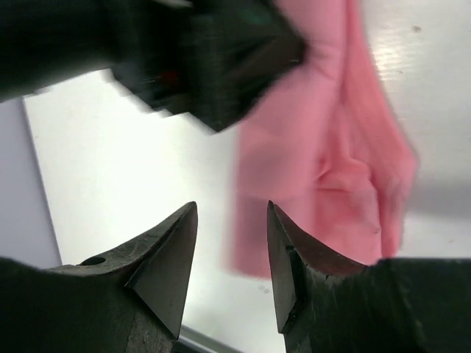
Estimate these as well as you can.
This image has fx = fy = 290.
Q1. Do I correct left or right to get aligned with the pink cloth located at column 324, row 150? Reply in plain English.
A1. Confirmed: right.

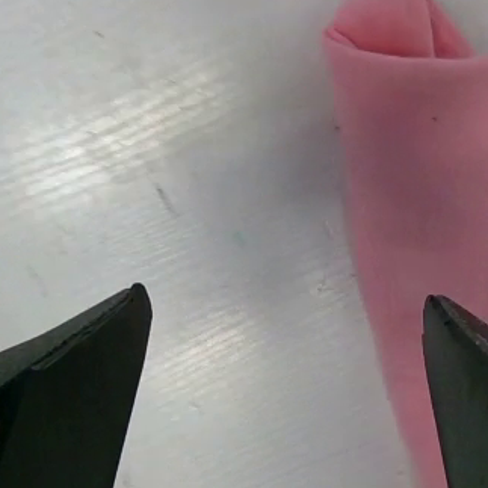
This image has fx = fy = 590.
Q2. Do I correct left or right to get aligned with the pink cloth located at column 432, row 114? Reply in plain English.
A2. Confirmed: right.

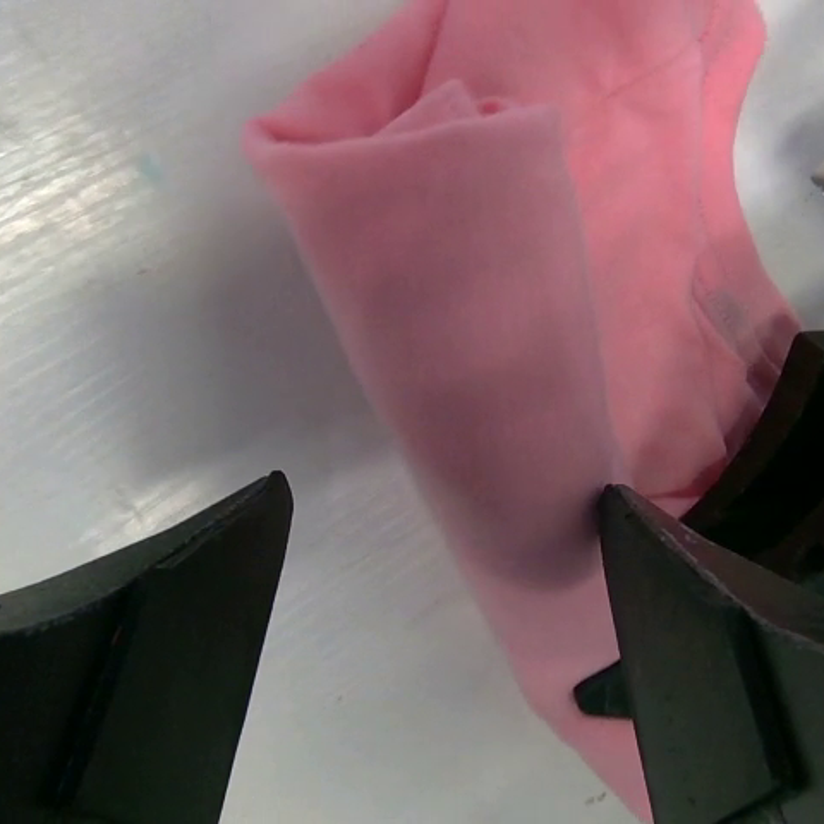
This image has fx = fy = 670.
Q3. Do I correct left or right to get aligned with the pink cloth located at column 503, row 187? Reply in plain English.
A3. Confirmed: right.

